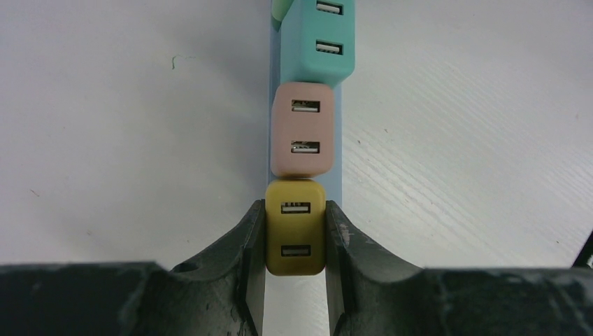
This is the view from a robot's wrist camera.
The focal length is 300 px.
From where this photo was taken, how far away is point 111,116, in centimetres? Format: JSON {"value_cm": 19.5}
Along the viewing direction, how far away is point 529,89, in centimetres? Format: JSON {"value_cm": 21.6}
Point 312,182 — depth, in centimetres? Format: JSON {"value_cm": 12.7}
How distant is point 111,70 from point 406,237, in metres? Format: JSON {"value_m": 0.225}
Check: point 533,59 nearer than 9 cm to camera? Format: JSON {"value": false}
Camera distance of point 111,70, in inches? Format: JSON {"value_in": 7.8}
